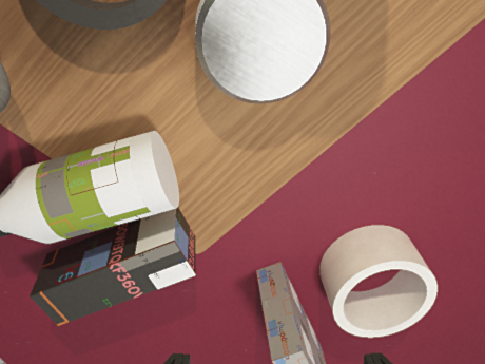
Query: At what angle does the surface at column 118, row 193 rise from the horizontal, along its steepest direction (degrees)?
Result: 14
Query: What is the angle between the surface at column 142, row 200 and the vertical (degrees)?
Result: 83
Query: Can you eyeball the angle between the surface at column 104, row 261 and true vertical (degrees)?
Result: 0
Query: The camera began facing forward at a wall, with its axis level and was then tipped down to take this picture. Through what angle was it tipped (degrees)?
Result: 57
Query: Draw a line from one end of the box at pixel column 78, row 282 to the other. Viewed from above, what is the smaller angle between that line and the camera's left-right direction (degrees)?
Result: 21
